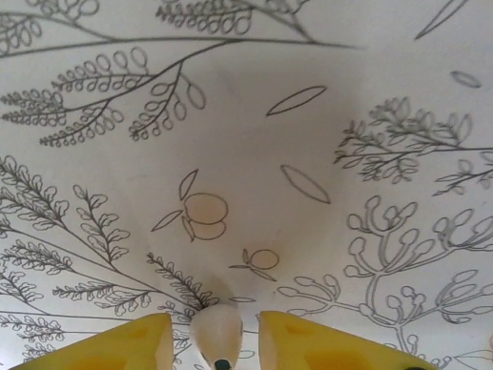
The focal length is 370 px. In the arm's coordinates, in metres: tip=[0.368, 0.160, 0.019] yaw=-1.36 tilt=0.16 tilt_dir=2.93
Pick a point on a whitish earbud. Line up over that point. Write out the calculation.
Whitish earbud: pixel (217, 334)
Spot straight below the gripper: (216, 329)
Error right in the image ≈ 0.001 m
Error up in the image ≈ -0.001 m
Image right, in the arm's axes = (cos(yaw), sin(yaw)) = (cos(-1.36), sin(-1.36)) = (0.209, -0.978)
Image up, in the arm's axes = (-sin(yaw), cos(yaw)) = (0.978, 0.209)
Move = error right × image right + error up × image up = 0.001 × (0.209, -0.978) + (-0.001) × (0.978, 0.209) = (-0.001, -0.001) m
Target = tip + move = (0.368, 0.160) + (-0.001, -0.001) = (0.367, 0.159) m
Length of the move = √((-0.001)² + (-0.001)²) = 0.001 m
Lined up before moving (within 0.02 m)? 0.001 < 0.02, so yes
